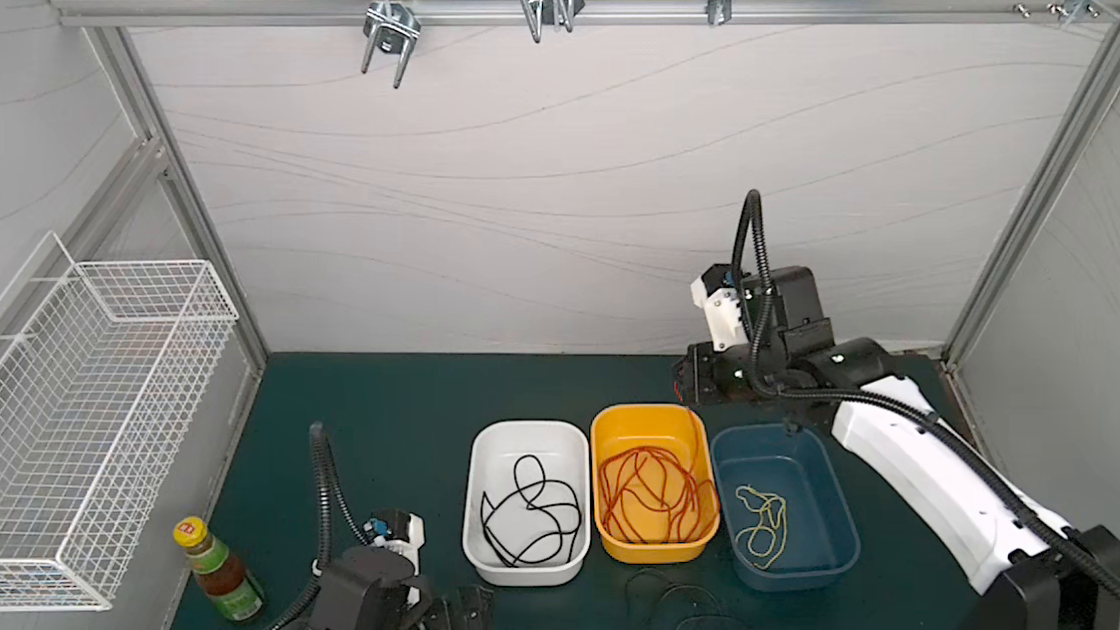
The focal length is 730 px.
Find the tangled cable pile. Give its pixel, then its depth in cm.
(683, 623), 91.9 cm
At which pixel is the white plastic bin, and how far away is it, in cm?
(527, 509), 102.0 cm
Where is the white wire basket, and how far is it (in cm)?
(16, 462), 68.6 cm
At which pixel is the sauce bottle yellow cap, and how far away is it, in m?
(225, 581), 0.853 m
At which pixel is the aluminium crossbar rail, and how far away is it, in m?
(392, 9), 0.790 m
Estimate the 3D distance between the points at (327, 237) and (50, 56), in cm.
37.4
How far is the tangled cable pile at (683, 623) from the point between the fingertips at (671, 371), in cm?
31.8
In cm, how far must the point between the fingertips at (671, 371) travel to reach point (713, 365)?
11.2
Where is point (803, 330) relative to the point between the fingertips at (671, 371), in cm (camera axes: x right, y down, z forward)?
9.4, -2.3, -20.5
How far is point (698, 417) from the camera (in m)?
1.070
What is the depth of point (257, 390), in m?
1.188
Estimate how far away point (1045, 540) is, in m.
0.488
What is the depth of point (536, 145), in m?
0.962
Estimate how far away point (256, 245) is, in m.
1.087
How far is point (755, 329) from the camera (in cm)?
68.0
